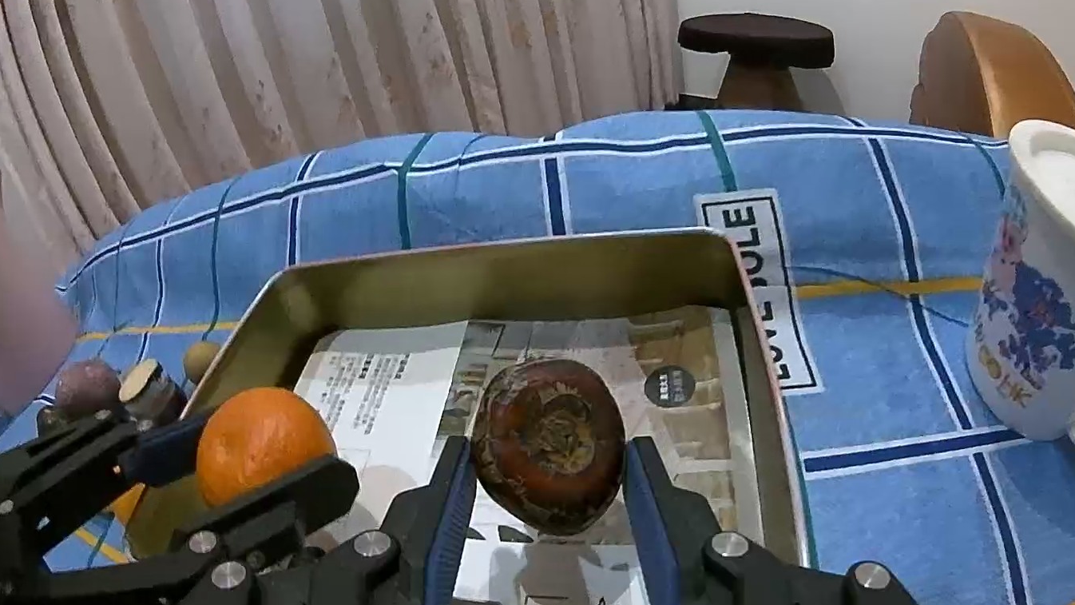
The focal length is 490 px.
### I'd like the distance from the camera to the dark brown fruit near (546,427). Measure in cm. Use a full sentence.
The range from the camera to the dark brown fruit near (546,427) is 11.1 cm.

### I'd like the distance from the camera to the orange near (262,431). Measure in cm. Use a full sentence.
The range from the camera to the orange near (262,431) is 11.7 cm.

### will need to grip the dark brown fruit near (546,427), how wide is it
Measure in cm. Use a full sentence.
A gripper closing on the dark brown fruit near (546,427) needs an opening of about 3.6 cm.

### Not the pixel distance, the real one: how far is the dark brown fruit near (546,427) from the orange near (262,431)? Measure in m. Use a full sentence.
The direct distance between the dark brown fruit near (546,427) and the orange near (262,431) works out to 0.079 m.

